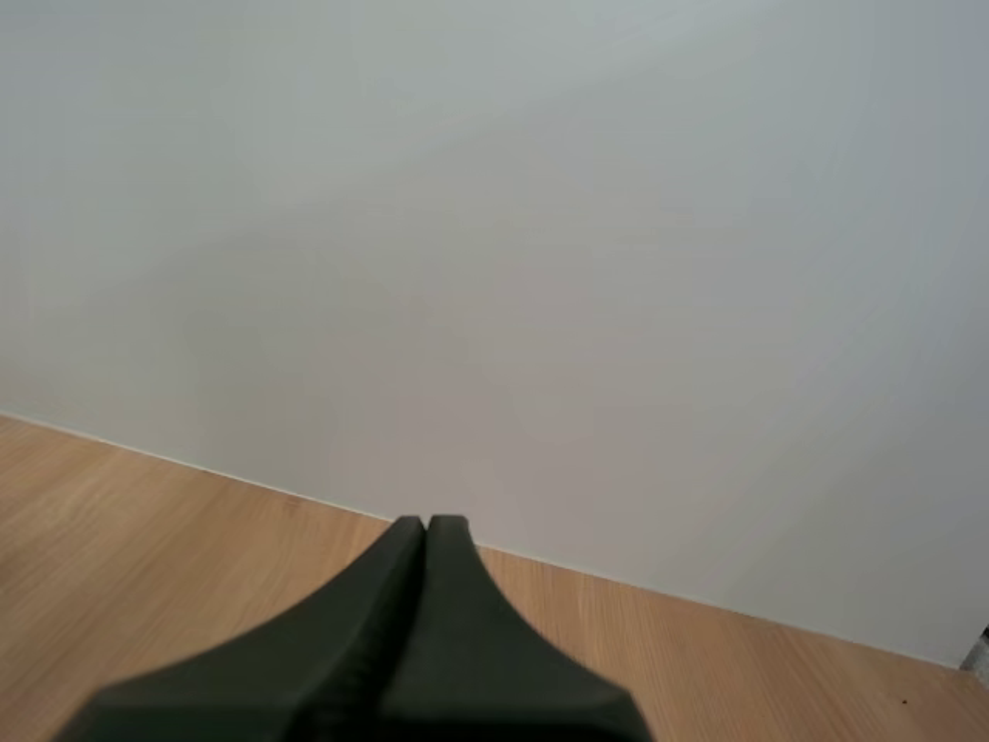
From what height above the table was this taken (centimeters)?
26.0
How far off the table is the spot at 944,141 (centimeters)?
34.7
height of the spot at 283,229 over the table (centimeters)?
18.7
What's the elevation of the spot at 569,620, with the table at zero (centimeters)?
0.0
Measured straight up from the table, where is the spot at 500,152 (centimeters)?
26.8
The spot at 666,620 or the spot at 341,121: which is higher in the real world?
spot at 341,121
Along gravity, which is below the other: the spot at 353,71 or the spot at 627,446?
spot at 627,446
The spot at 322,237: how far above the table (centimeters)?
18.9
